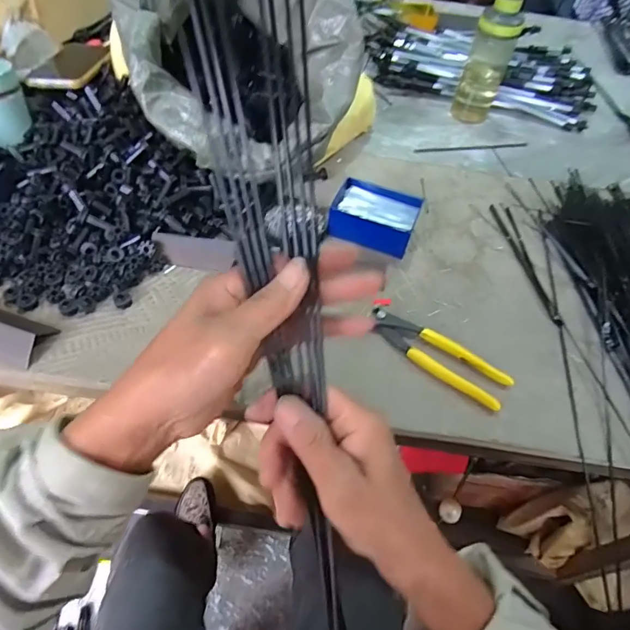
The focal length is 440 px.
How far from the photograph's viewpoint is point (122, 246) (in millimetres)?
523

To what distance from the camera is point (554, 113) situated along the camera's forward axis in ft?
2.789

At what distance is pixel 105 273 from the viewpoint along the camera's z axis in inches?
19.49

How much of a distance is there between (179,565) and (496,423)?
0.425 meters

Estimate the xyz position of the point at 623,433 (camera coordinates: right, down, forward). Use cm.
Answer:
(30.9, 11.9, 44.0)

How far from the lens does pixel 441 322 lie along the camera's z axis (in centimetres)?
51.5

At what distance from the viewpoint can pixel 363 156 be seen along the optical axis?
72.9 centimetres

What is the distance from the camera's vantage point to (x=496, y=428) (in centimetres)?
43.4

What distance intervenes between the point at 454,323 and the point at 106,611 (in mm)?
519

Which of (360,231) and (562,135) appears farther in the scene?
(562,135)

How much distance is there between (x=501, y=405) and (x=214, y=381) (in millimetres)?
339

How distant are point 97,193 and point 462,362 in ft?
1.612

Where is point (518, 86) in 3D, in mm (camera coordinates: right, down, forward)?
(395, -444, 852)

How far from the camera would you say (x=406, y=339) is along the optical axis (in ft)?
1.591

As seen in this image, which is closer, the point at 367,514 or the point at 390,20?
the point at 367,514

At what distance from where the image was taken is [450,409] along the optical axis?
0.449 metres

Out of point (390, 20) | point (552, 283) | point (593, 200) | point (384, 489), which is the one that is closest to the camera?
point (384, 489)

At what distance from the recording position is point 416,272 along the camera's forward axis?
0.565m

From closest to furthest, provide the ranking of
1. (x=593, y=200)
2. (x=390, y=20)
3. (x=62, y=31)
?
1. (x=593, y=200)
2. (x=62, y=31)
3. (x=390, y=20)

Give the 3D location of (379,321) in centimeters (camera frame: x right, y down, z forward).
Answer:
(7.1, 0.8, 48.9)

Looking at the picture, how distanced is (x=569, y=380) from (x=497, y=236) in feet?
0.779

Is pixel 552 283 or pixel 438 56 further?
pixel 438 56

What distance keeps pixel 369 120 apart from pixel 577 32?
892 mm
